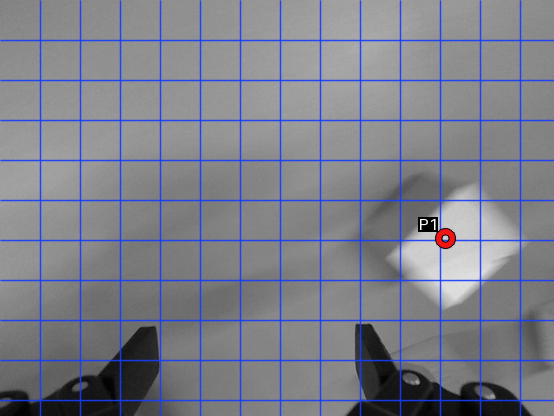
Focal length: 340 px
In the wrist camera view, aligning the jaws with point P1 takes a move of 12 cm right and 4 cm up.
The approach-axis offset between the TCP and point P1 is 5 cm.
